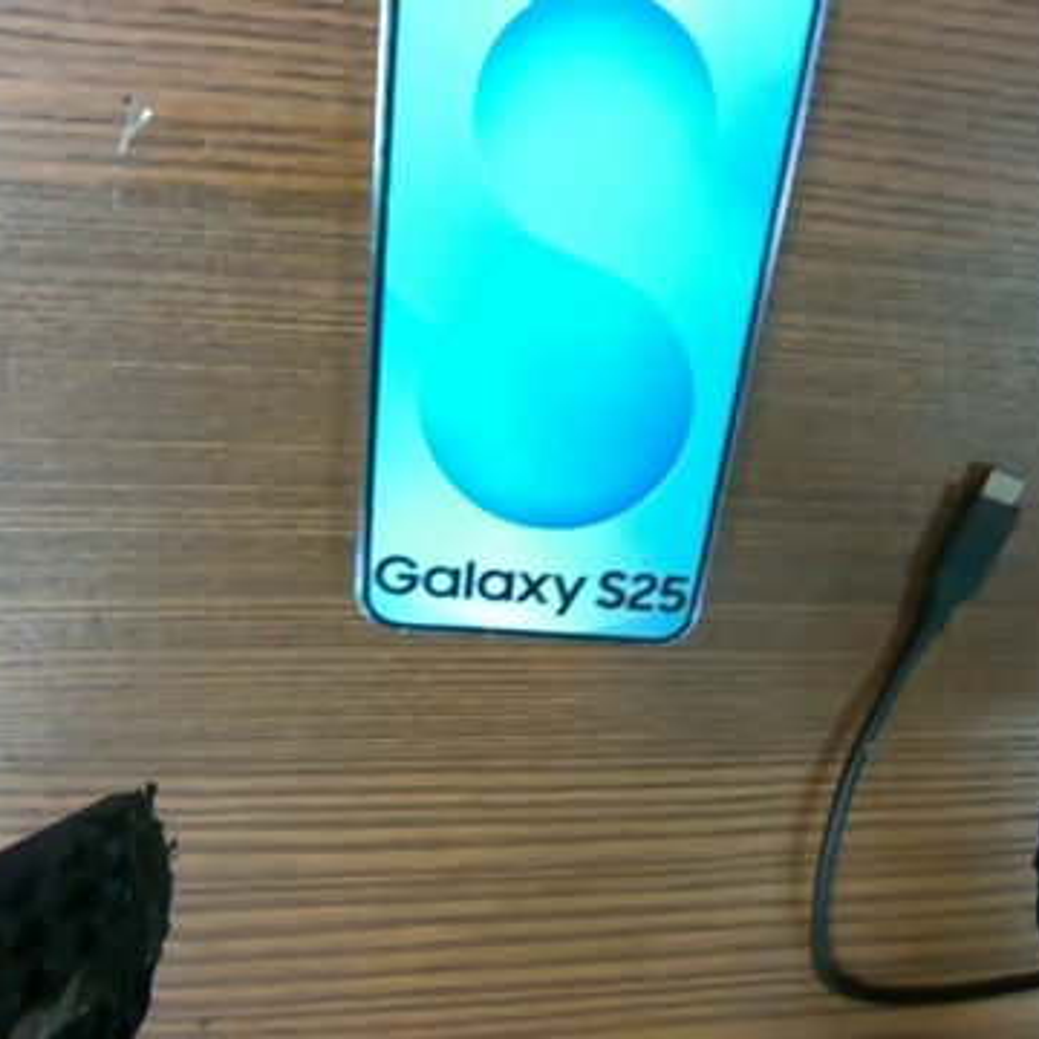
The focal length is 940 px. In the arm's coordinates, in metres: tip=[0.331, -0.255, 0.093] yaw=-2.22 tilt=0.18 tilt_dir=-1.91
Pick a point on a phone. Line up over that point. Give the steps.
Phone: at (593, 119)
Where the gripper would land: (535, 504)
Offset right in the image: about 0.011 m
Offset up in the image: about 0.068 m
Image right, in the arm's axes = (cos(yaw), sin(yaw)) = (cos(-2.22), sin(-2.22)) = (-0.605, -0.797)
Image up, in the arm's axes = (-sin(yaw), cos(yaw)) = (0.797, -0.605)
Move = offset right * image right + offset up * image up = 0.011 * (-0.605, -0.797) + 0.068 * (0.797, -0.605) = (0.048, -0.050) m
Target = tip + move = (0.331, -0.255) + (0.048, -0.050) = (0.379, -0.305) m
Length of the move = sqrt(0.048^2 + (-0.050)^2) = 0.069 m
Lined up already (within 0.02 m)? 0.069 >= 0.02, so no
